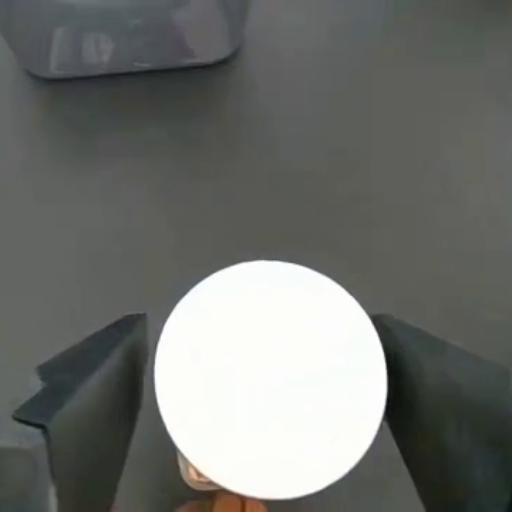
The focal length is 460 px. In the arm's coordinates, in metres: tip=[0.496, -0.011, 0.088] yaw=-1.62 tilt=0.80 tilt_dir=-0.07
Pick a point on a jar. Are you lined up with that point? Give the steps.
Jar: pixel (270, 377)
Spot straight below the gripper: (258, 341)
Error right in the picture ≈ 0.000 m
Error up in the picture ≈ -0.012 m
Picture right, in the arm's axes = (cos(yaw), sin(yaw)) = (cos(-1.62), sin(-1.62)) = (-0.049, -0.999)
Picture up, in the arm's axes = (-sin(yaw), cos(yaw)) = (0.999, -0.049)
Move = error right * picture right + error up * picture up = 0.000 * (-0.049, -0.999) + (-0.012) * (0.999, -0.049) = (-0.012, 0.001) m
Goal = tip + move = (0.496, -0.011) + (-0.012, 0.001) = (0.484, -0.010) m
Length of the move = sqrt((-0.012)^2 + 0.001^2) = 0.012 m
Lined up (within 0.02 m)? 0.012 < 0.02, so yes
